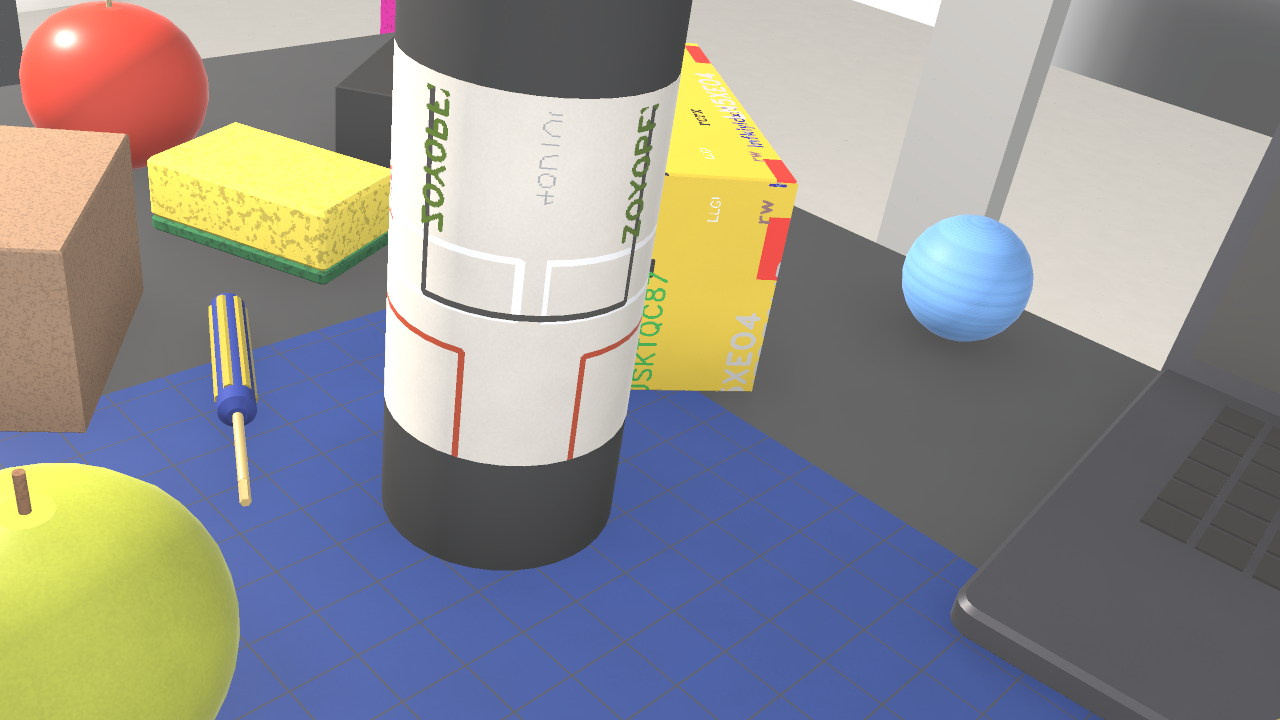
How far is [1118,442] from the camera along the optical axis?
443 mm

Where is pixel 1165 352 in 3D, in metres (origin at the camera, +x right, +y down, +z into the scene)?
(1.192, -0.017, 2.613)

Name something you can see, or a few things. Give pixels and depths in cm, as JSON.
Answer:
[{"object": "sponge", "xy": [272, 201], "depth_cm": 47.8}, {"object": "screwdriver", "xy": [233, 376], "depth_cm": 39.7}]

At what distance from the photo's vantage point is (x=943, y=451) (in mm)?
446

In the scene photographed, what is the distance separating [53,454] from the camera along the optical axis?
1.210ft

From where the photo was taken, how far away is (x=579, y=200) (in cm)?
29.1

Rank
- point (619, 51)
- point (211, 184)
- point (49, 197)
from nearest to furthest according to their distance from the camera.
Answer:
point (619, 51)
point (49, 197)
point (211, 184)

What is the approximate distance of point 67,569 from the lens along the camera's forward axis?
0.23m

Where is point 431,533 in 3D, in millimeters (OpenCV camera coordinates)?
(-63, 53, 349)

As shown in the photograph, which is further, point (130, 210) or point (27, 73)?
point (27, 73)

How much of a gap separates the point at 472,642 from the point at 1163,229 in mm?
3359

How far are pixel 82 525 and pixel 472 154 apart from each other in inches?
4.79

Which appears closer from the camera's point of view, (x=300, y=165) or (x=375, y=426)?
(x=375, y=426)

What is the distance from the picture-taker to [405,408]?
33.5 cm

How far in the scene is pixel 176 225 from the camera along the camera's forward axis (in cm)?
50.4

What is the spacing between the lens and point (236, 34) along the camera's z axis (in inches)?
141.95

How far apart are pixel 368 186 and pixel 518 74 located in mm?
244

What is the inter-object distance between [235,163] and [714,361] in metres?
0.23
